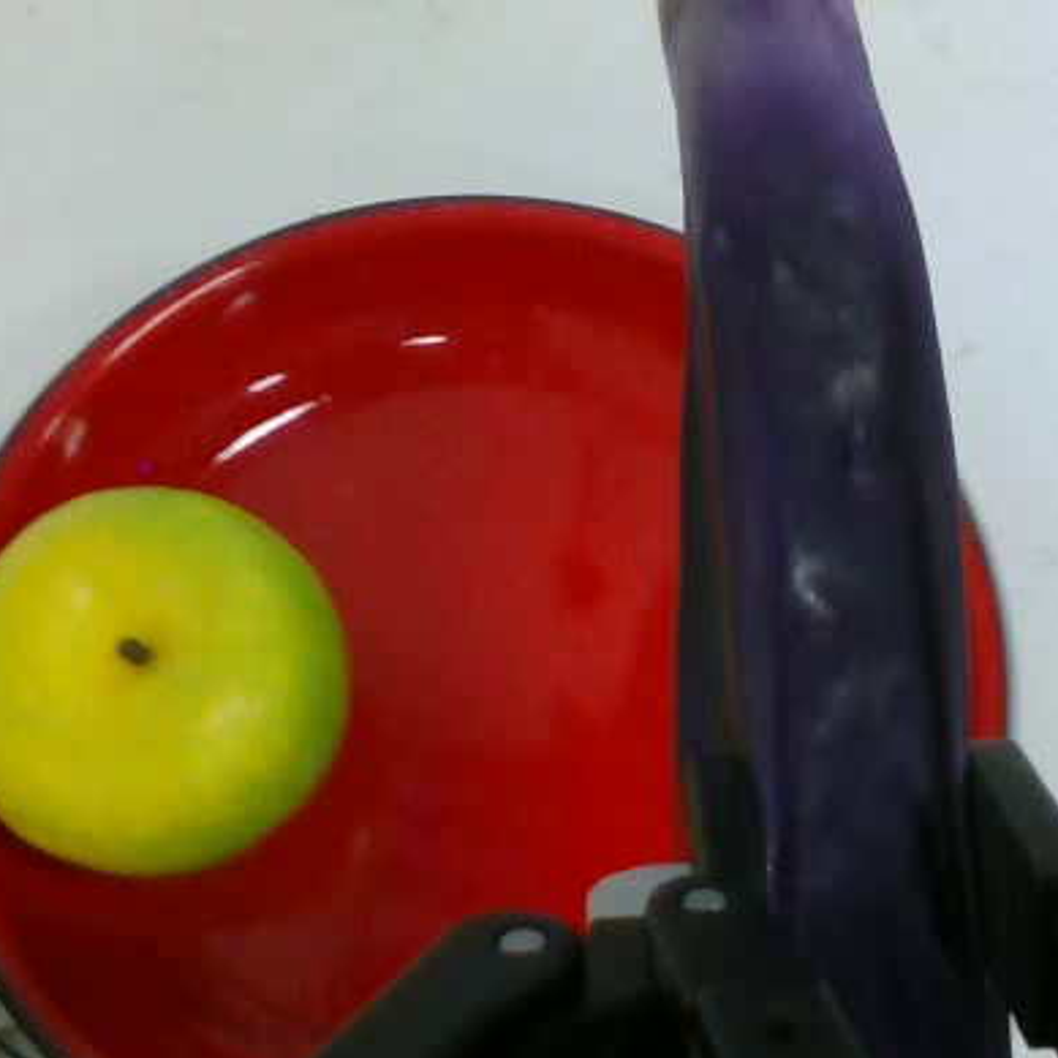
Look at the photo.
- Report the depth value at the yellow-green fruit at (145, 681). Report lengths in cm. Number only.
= 32.7
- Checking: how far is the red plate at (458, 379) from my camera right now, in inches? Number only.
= 16.4
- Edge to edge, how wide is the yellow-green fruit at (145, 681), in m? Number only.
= 0.079
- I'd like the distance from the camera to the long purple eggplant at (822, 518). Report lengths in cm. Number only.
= 19.1
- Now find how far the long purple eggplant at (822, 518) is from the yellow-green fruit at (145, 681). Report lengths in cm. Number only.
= 18.0
